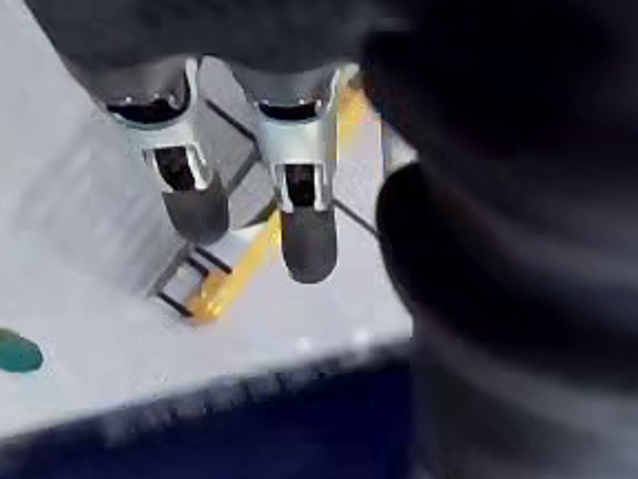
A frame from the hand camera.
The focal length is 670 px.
[INFO] depth reading for the surface at (315, 187) (centimeters): 19.3
[INFO] depth to the surface at (14, 80) (centimeters): 57.9
[INFO] range to the surface at (492, 258) (centimeters): 6.6
[INFO] nearest pick (the surface at (351, 169), the surface at (446, 460)): surface at (446, 460)
[INFO] closest to lens, the surface at (568, 384) or the surface at (49, 238): surface at (568, 384)
[INFO] estimated 3D distance, the surface at (49, 238) to the surface at (351, 169) (centimeters): 26.9
